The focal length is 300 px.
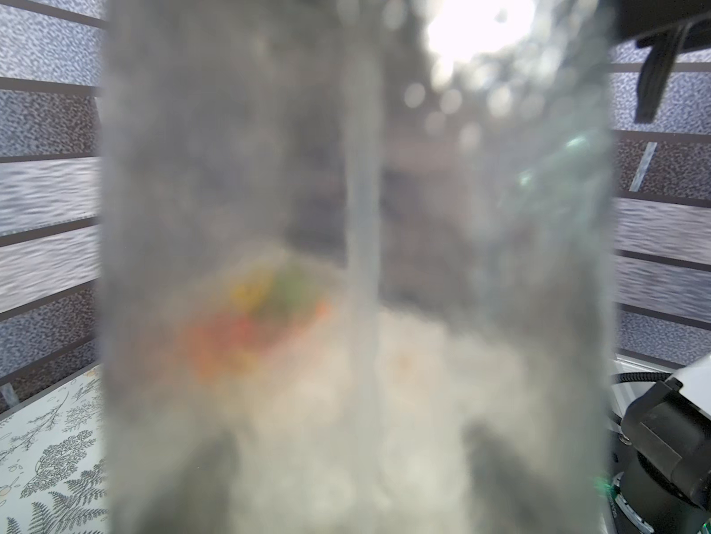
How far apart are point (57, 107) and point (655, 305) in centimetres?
98.6

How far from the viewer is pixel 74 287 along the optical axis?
465 millimetres

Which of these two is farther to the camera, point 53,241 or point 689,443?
point 53,241

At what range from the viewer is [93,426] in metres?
0.383

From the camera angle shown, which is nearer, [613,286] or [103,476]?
[103,476]

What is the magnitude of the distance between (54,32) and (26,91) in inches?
3.37

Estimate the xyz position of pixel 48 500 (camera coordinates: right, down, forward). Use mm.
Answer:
(-324, 229, 308)

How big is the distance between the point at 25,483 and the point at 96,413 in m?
0.087

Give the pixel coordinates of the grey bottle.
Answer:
(356,231)

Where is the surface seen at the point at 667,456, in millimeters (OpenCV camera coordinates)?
(289, 165, 285)

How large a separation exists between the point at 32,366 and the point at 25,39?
16.53 inches

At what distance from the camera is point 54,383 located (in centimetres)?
46.3

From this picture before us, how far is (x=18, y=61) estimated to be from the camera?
0.368 metres

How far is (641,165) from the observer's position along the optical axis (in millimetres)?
478

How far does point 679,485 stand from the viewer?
28.2 cm

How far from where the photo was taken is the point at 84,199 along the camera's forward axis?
1.497 feet

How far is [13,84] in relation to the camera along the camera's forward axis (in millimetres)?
367

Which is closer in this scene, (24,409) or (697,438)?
(697,438)
